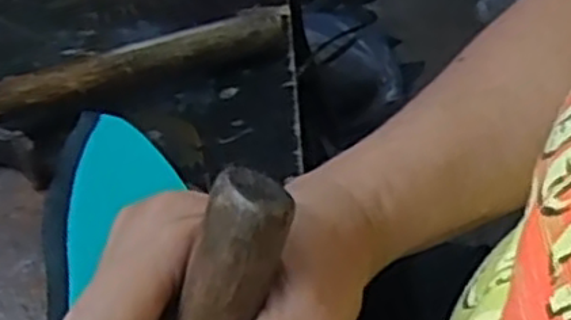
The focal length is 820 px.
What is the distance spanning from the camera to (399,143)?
316 millimetres

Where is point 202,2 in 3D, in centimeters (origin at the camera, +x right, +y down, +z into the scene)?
(-4.9, -9.4, 48.1)

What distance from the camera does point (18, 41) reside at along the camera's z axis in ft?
1.488

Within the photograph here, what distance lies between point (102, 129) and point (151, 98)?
45 millimetres

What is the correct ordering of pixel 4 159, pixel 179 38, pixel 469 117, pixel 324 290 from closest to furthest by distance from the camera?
1. pixel 324 290
2. pixel 469 117
3. pixel 4 159
4. pixel 179 38

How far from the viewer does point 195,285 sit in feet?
0.752

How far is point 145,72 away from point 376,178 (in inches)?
6.14

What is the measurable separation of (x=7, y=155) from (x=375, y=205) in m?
0.170

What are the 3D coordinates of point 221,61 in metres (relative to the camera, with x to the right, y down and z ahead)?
(-0.033, -0.051, 0.424)

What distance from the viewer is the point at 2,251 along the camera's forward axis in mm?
334

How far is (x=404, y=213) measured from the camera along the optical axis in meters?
0.302

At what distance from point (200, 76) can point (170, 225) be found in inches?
7.59

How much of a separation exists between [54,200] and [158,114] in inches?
3.37

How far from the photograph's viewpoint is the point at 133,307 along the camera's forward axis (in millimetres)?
225

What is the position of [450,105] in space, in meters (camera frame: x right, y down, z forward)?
(0.065, -0.022, 0.328)

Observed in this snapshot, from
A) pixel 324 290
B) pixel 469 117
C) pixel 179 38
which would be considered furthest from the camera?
pixel 179 38

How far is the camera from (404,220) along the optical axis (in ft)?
0.992

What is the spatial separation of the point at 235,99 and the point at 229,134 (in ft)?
0.087

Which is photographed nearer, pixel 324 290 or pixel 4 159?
pixel 324 290

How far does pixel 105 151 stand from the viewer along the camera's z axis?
36.6 cm

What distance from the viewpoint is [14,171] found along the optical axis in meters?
0.361

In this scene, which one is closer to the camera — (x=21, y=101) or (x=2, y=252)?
(x=2, y=252)
